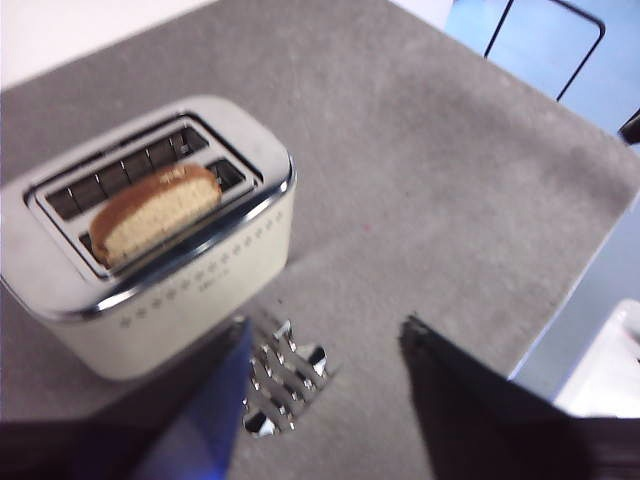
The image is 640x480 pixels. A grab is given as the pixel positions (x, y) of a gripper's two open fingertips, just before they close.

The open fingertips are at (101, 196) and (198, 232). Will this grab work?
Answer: Yes

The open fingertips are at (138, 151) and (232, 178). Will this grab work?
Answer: No

